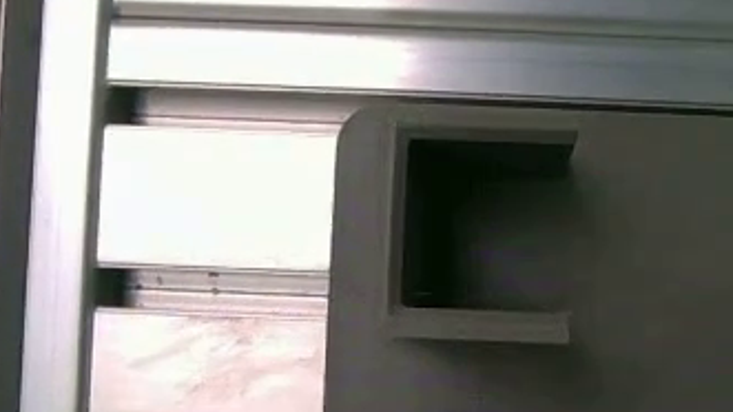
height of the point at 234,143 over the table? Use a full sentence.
Measured up from the table, the point at 234,143 is at 0.0 cm.
